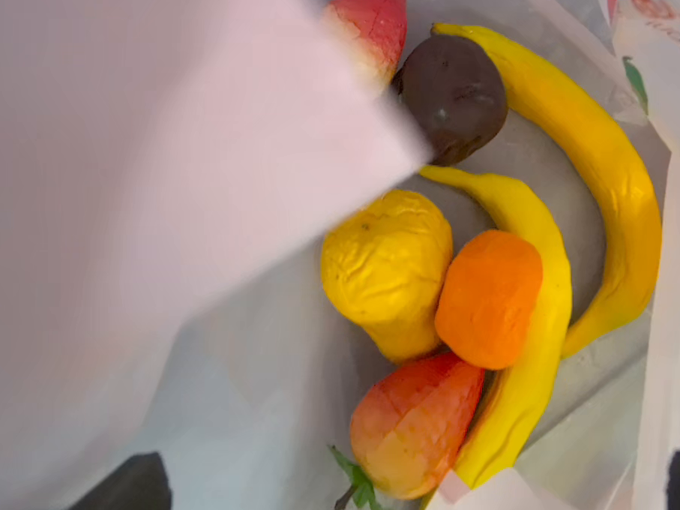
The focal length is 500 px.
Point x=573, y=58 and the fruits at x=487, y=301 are 16.3 centimetres apart.
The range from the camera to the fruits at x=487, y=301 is 21.4 centimetres.
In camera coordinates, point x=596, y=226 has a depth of 28.0 centimetres.
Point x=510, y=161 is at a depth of 28.0 centimetres.
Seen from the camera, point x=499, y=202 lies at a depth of 25.4 centimetres.
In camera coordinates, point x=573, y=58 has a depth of 27.9 centimetres.
